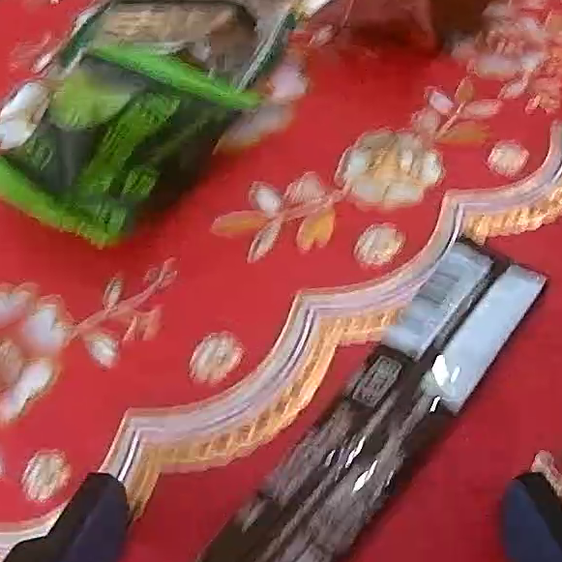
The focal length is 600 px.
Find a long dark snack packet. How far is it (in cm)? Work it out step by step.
Location: (319, 494)
Endpoints: (273, 470), (357, 542)
Apparent span = sqrt((357 - 273)^2 + (542 - 470)^2) = 111 px
Physical span ≈ 2.2 cm
Depth = focal length * physical span / apparent span = 600 * 2.2 / 111 = 11.9 cm
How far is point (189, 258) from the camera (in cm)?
15.3
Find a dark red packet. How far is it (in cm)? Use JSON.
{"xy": [406, 1], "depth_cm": 16.7}
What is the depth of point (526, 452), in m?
0.125
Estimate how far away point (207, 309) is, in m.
0.145
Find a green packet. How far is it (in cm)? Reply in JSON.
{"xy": [115, 136], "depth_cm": 14.5}
